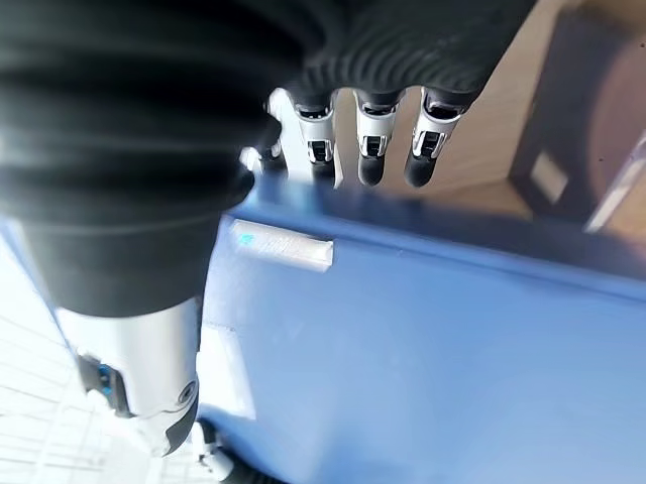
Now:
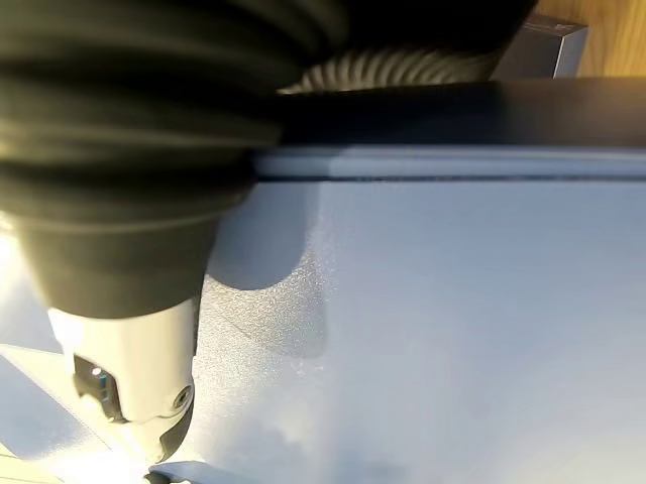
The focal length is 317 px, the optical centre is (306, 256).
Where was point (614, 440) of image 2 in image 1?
out of view
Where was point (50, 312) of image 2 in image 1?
on the gripper
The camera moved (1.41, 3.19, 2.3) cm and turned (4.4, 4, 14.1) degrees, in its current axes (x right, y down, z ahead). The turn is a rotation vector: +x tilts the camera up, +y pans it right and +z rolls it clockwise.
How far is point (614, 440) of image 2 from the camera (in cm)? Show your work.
Same point in image 1: out of view, so can't triangulate
Estimated depth ≈ 11.1 cm
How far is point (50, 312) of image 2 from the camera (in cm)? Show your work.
Same point in image 1: it moves with the camera, so can't triangulate
Estimated depth ≈ 8.1 cm
